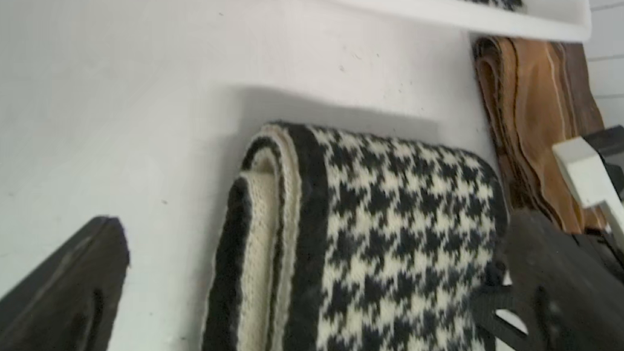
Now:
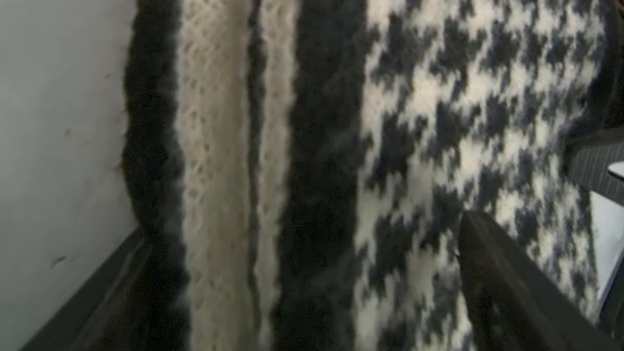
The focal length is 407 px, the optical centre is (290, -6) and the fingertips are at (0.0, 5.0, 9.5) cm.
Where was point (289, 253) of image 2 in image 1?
[287, 346]
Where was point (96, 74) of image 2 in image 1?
[203, 248]
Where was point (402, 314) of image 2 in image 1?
out of view
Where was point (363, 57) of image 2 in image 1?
[324, 253]
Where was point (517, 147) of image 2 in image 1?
[421, 308]
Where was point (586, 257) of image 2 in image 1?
out of view
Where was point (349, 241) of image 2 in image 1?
[313, 344]
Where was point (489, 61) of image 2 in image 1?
[398, 251]
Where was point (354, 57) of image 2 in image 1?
[320, 253]
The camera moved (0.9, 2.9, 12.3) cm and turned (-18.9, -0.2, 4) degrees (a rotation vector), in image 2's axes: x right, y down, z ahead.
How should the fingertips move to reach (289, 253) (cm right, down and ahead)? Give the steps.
Match in image 1: (287, 346)
Lens distortion: small, but non-square pixels can throw off triangulation
Estimated depth ≈ 7.0 cm
Right of the camera ≈ 0.0 cm
Down from the camera ≈ 4.2 cm
Offset = (right, down, depth) - fingertips = (0.0, 4.2, 7.0) - (0.0, 5.0, 9.5) = (0.0, -0.8, -2.5) cm
Between the fingers? no
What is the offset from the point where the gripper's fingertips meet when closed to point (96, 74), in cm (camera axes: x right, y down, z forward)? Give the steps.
Match in image 1: (203, 248)
Lens distortion: small
Corrected for the turn = (203, 248) rotated by (18.9, 0.2, -4) degrees = (227, 93)
Disparity in x = 227 - 96 = 131 px
Pixels from centre = 227 - 290 = -63 px
Depth = (focal length × move right - pixels from centre × move ahead) / disparity = (407 × 0.9 - (-63) × 12.3) / 131 = (366.3 - (-774.9)) / 131 = 1141.2 / 131 = 8.7 cm
Right of the camera = (x - centre x) × depth / focal length = (96 - 290) × 8.7 / 407 = -4.1 cm
Down from the camera = (y - centre y) × depth / focal length = (74 - (-6)) × 8.7 / 407 = 1.7 cm
Offset = (right, down, depth) - fingertips = (-4.1, 1.7, 8.7) - (0.0, 5.0, 9.5) = (-4.1, -3.3, -0.8) cm
Between the fingers? no
